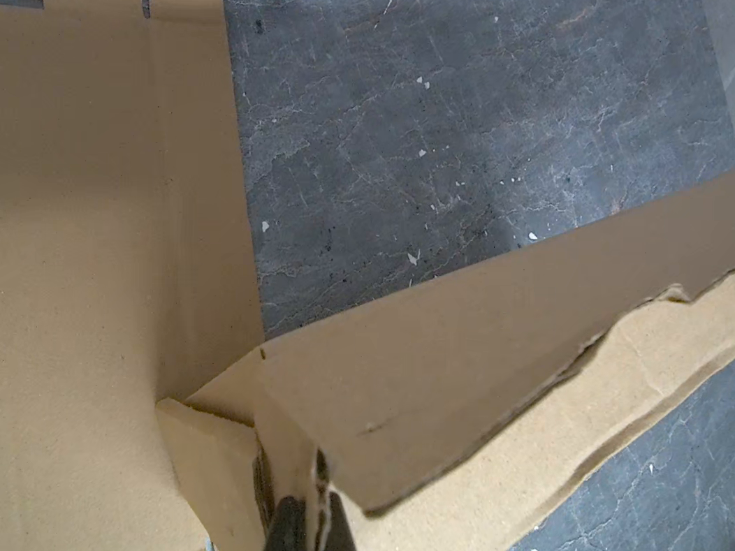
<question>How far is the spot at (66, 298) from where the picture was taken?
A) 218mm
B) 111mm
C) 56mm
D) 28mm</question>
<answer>A) 218mm</answer>
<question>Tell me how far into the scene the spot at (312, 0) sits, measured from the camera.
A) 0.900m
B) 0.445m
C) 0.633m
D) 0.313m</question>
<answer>D) 0.313m</answer>
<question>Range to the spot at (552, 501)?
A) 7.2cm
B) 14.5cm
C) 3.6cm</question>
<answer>B) 14.5cm</answer>
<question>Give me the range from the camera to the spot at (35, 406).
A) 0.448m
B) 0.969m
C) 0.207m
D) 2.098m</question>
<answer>C) 0.207m</answer>
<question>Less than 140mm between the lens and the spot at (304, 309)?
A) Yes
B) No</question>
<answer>B) No</answer>
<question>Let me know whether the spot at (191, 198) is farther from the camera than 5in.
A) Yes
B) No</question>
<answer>A) Yes</answer>
